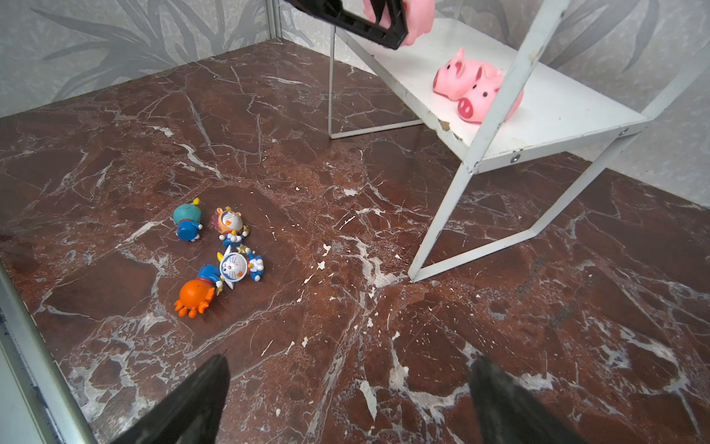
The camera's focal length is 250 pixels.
[request] Before I do anything, I need to know how wide the orange figurine at pixel <200, 289> is. (in cm)
[reply] 2.8 cm.
[request] Which one is closer up, the teal figurine at pixel <186, 215> or the orange figurine at pixel <200, 289>?
[reply] The orange figurine.
[request] Estimate the real-world distance between the teal figurine at pixel <186, 215> and the orange figurine at pixel <200, 289>. (in cm)
[reply] 10.0 cm.
